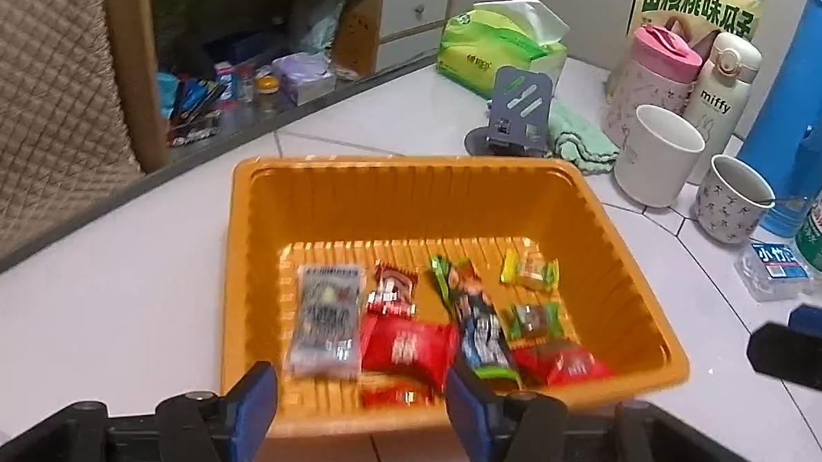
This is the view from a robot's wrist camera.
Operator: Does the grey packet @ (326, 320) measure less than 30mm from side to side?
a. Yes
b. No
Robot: b.
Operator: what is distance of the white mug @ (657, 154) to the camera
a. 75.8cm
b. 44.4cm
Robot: b.
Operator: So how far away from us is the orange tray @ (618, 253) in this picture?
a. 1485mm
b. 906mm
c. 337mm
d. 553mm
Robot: c.
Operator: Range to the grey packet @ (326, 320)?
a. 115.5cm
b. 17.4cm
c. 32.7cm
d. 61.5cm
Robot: c.
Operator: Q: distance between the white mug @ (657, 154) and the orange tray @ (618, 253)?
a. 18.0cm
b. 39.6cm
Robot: a.
